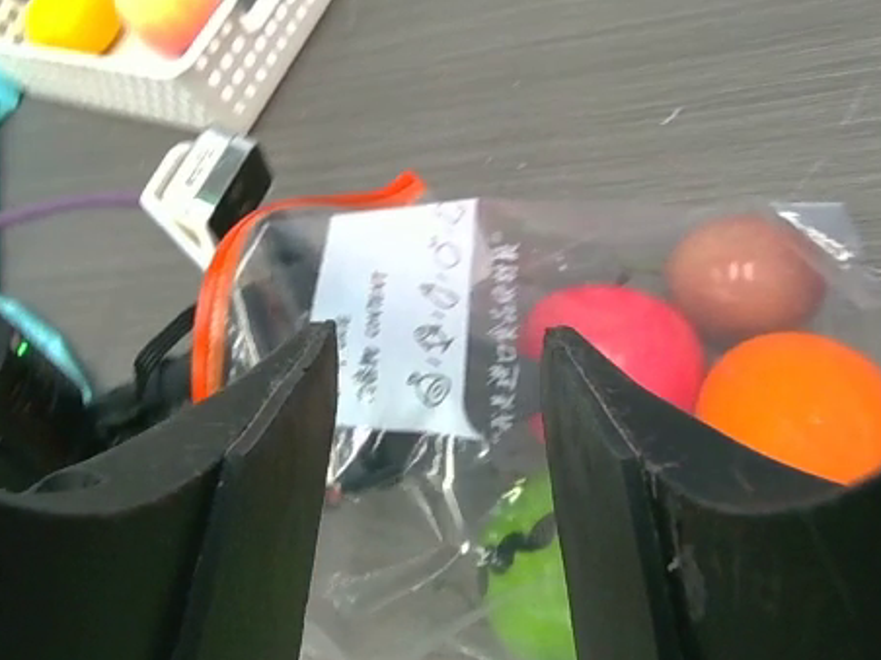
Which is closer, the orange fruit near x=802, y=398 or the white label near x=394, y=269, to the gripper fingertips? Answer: The white label
